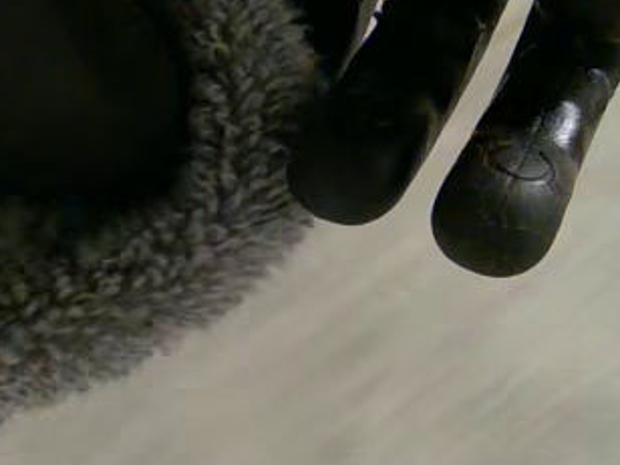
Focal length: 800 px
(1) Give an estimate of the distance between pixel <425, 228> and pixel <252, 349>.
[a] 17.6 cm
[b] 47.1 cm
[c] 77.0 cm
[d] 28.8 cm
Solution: a
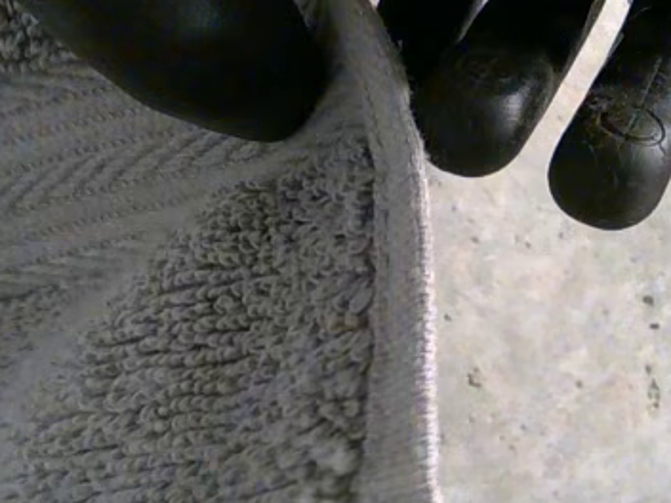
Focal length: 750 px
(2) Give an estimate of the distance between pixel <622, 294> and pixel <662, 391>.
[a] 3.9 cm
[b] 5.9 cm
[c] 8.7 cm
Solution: c
